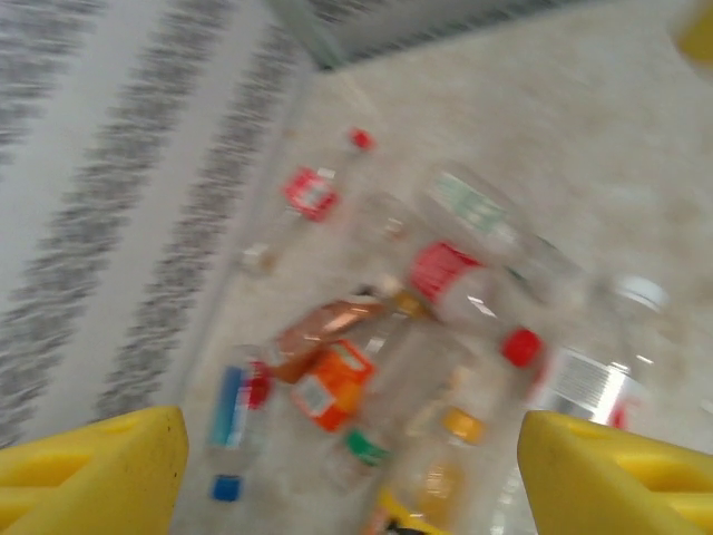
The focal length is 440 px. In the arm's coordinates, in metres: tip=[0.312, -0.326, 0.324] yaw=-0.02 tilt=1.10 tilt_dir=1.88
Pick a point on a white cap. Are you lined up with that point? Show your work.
White cap: at (632, 287)
Where the gripper would land if lowered straight down: (580, 507)
Error right in the picture ≈ 0.075 m
Error up in the picture ≈ 0.138 m
Picture right, in the arm's axes = (cos(yaw), sin(yaw)) = (cos(-0.02), sin(-0.02)) = (1.000, -0.020)
Picture up, in the arm's axes = (-sin(yaw), cos(yaw)) = (0.020, 1.000)
Move = error right × picture right + error up × picture up = 0.075 × (1.000, -0.020) + 0.138 × (0.020, 1.000) = (0.078, 0.137) m
New position = tip + move = (0.312, -0.326) + (0.078, 0.137) = (0.390, -0.189) m
Distance to move = √(0.078² + 0.137²) = 0.158 m
Lined up (within 0.02 m)? 0.158 ≥ 0.02, so no
